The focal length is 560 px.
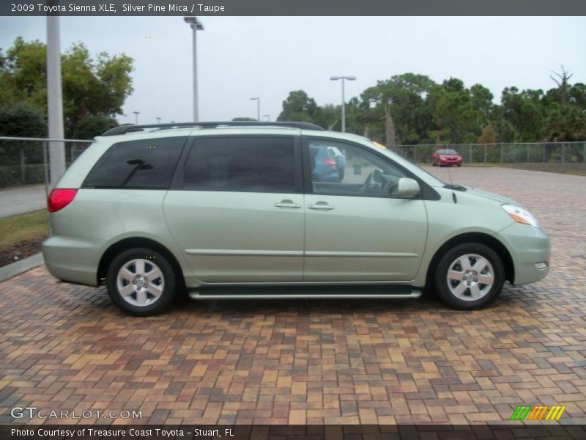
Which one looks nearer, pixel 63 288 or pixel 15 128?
pixel 63 288

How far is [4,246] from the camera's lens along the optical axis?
329 inches

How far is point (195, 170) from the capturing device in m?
5.37

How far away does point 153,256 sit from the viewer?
17.3ft

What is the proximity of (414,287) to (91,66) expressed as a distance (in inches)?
1156

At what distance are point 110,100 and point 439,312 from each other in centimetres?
3025

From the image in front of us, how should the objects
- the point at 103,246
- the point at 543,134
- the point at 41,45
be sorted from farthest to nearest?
the point at 543,134
the point at 41,45
the point at 103,246

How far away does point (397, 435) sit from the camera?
3.24 meters

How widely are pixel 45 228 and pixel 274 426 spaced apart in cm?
805

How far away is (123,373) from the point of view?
4117 mm

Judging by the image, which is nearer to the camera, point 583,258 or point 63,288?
point 63,288

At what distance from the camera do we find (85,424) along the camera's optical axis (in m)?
3.38

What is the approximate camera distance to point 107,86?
31.4 metres

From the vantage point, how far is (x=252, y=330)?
502cm

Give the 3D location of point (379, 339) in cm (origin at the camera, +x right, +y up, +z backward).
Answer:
(73, -102, -474)

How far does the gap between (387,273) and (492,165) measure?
39.6m

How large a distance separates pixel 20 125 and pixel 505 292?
18.9 metres

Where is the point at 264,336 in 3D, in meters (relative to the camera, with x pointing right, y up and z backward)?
(-0.25, -1.02, -4.86)

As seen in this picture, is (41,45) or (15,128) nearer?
(15,128)

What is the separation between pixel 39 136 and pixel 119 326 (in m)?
18.0

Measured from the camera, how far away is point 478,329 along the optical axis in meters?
4.94

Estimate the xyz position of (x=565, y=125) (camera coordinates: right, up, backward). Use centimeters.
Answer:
(2118, 738, -4338)

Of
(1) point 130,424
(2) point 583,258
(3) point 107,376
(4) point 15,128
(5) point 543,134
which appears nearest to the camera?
(1) point 130,424
